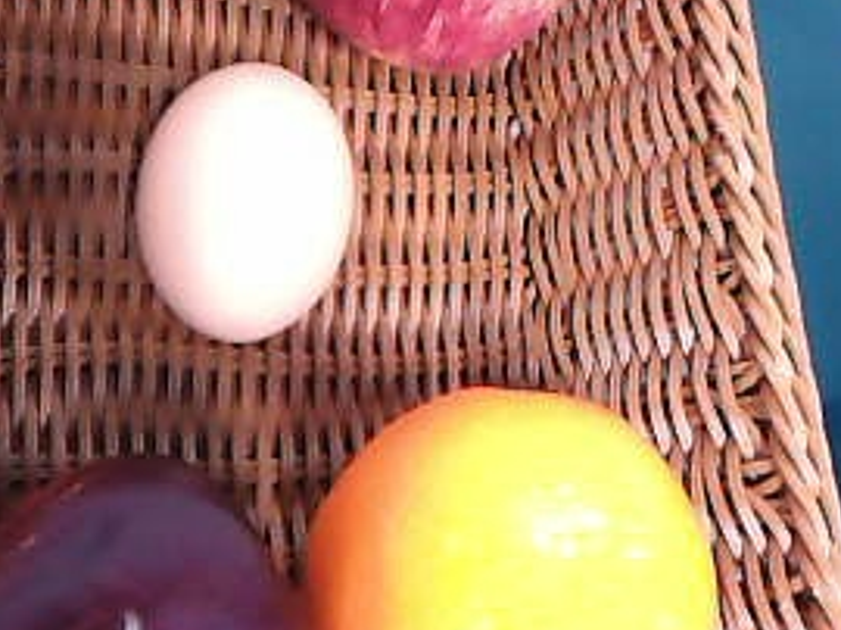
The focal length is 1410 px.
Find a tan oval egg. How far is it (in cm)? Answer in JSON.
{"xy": [247, 169], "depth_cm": 27.3}
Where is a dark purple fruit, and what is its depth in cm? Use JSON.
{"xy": [129, 537], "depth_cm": 22.4}
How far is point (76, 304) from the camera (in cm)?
29.6
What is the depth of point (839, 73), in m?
0.40
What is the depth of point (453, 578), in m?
0.24
